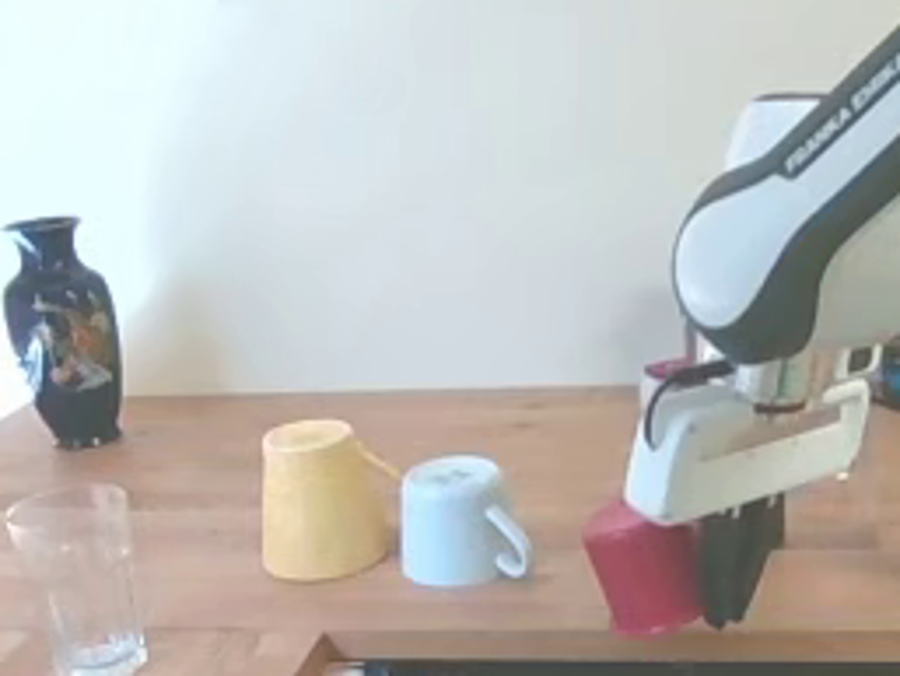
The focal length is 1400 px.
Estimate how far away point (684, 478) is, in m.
0.852
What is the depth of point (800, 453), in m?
0.925
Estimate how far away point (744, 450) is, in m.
0.883
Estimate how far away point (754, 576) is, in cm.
95.5
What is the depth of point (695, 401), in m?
0.848
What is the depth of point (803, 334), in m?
0.723
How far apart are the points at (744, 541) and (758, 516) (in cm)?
1.9
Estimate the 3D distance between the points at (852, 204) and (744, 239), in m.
0.064
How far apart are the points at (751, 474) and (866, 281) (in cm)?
19.8
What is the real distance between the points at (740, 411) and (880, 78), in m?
0.264
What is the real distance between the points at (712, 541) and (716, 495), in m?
0.058
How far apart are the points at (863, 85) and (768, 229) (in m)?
0.082
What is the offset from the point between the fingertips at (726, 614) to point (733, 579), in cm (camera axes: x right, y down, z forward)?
0.1, -2.5, -2.8
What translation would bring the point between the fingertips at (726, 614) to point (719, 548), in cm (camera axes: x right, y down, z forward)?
-1.0, -4.6, -4.0
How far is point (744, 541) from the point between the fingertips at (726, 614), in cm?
6.3
